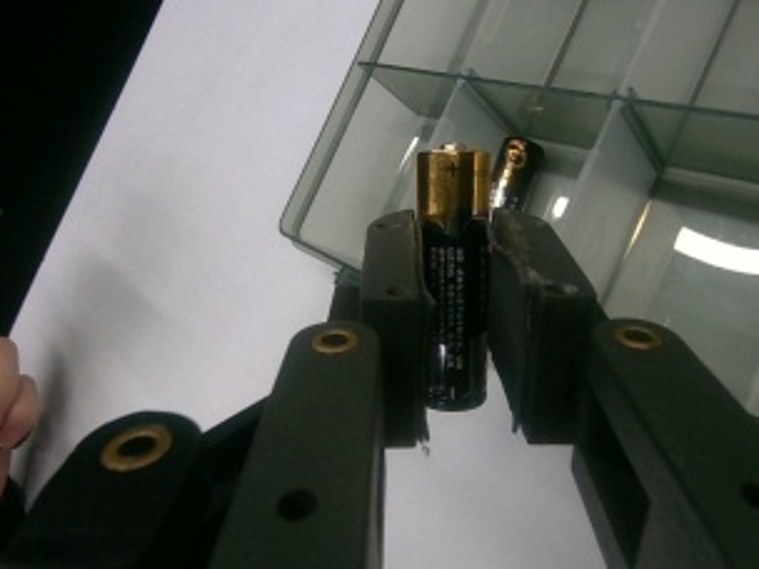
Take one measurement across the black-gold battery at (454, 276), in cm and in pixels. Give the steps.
Real size ≈ 4.7 cm
Edge pixels: (454, 145), (454, 410)
Size in pixels = 410 - 145 = 265 px
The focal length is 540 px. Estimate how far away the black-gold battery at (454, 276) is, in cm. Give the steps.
Distance from the camera = focal length * real size / size in pixels = 540 * 4.7 / 265 = 9.6 cm
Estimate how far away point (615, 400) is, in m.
0.06
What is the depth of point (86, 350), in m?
0.34
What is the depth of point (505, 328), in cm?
8.5
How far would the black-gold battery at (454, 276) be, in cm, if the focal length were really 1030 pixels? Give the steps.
Distance from the camera = focal length * real size / size in pixels = 1030 * 4.7 / 265 = 18.3 cm
